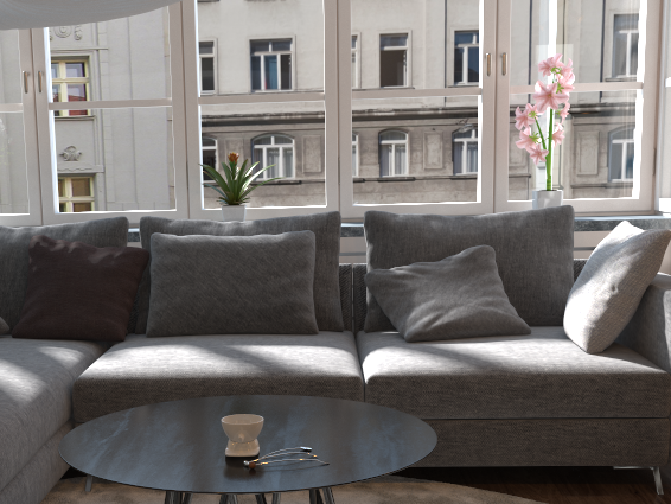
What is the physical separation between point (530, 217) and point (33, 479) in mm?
2255

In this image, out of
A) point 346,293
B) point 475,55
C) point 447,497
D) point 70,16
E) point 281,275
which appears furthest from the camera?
point 475,55

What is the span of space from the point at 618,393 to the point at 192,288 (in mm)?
1590

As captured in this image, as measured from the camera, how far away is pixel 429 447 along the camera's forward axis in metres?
2.23

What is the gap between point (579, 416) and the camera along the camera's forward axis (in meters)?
3.38

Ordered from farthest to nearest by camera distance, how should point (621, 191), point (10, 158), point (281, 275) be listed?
point (10, 158)
point (621, 191)
point (281, 275)

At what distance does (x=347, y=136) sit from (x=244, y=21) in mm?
56688

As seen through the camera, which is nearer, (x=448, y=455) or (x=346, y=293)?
(x=448, y=455)

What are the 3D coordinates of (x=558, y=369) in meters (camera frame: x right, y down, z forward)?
(0.71, 0.38, 3.40)

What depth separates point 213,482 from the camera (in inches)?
78.1

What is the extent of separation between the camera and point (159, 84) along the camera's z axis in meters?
59.9

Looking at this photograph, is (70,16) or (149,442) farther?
(70,16)

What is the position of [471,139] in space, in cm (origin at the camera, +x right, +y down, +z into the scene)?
(709, -587, 5739)

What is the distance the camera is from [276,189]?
6005 centimetres

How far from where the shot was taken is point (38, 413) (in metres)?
3.01

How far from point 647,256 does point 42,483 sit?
2055 millimetres

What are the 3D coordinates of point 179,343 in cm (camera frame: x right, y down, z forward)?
(-57, 33, 379)

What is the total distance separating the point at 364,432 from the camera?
2.36m

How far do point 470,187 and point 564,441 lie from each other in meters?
54.6

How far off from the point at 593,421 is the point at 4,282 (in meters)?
2.30

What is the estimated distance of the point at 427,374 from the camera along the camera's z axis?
11.1ft

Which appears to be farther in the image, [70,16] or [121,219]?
[121,219]

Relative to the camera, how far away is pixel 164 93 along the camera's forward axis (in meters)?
59.9
